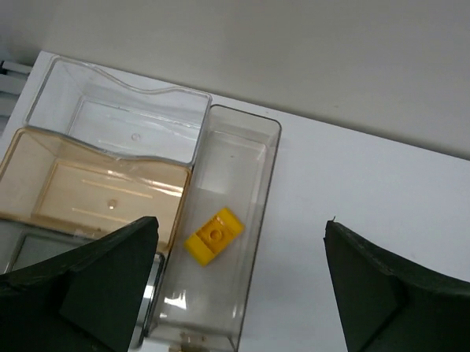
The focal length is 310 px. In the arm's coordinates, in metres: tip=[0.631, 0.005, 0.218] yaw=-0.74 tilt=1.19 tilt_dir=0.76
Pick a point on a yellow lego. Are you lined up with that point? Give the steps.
Yellow lego: pixel (212, 238)
Going straight down, the gripper lands at: (216, 261)
Gap right in the image ~ -0.005 m
Gap up in the image ~ 0.022 m
Image right, in the arm's axes = (cos(yaw), sin(yaw)) = (cos(-0.74), sin(-0.74)) = (0.738, -0.674)
Image up, in the arm's axes = (-sin(yaw), cos(yaw)) = (0.674, 0.738)
Move = gap right * image right + gap up * image up = -0.005 * (0.738, -0.674) + 0.022 * (0.674, 0.738) = (0.011, 0.020) m
New position = tip + move = (0.631, 0.005) + (0.011, 0.020) = (0.642, 0.025) m
Length of the move = sqrt(0.011**2 + 0.020**2) = 0.023 m
Lined up (within 0.02 m)? 0.023 >= 0.02, so no
